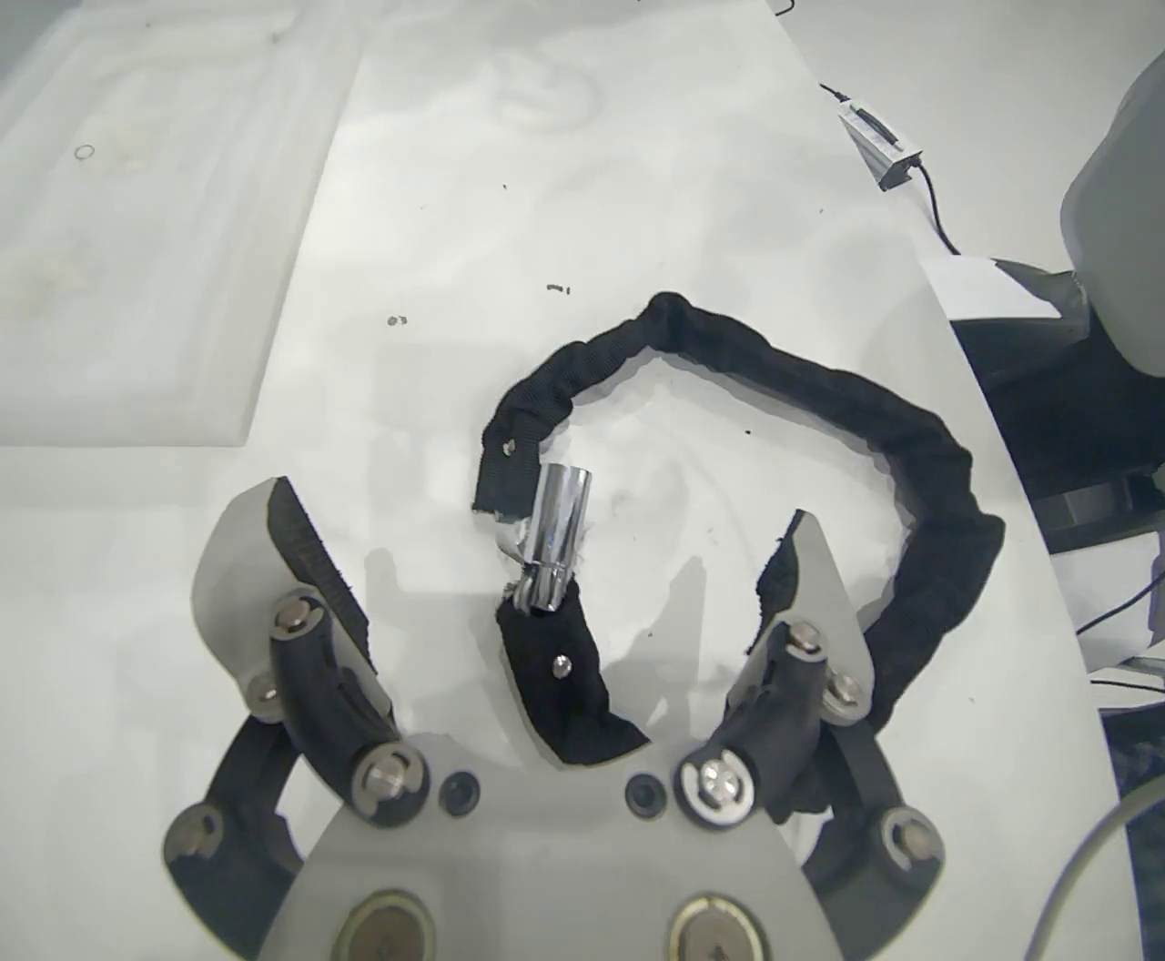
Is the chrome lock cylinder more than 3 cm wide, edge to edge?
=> Nope.
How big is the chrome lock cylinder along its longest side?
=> 4.9 cm.
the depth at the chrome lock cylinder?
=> 14.6 cm.
